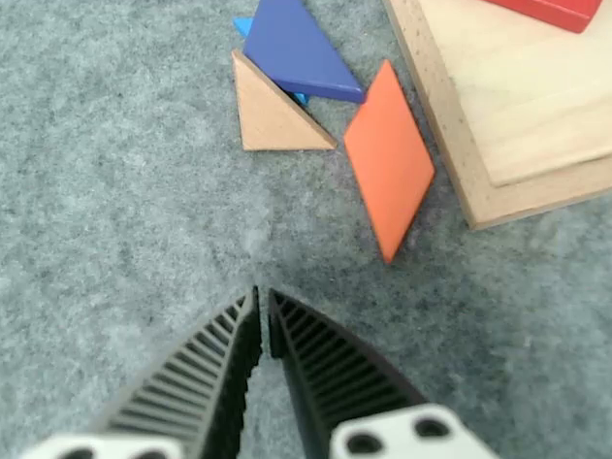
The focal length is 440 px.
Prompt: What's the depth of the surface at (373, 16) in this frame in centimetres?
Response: The camera is separated from the surface at (373, 16) by 16.4 cm.

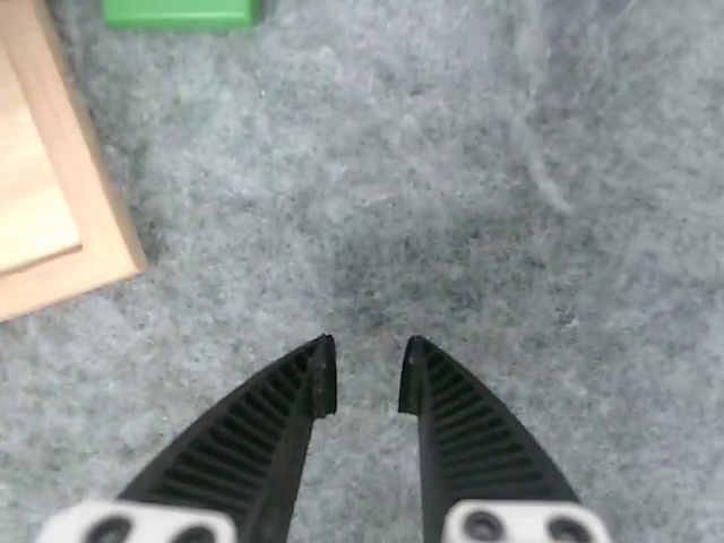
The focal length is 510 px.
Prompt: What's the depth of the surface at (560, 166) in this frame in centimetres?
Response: The camera is separated from the surface at (560, 166) by 13.6 cm.

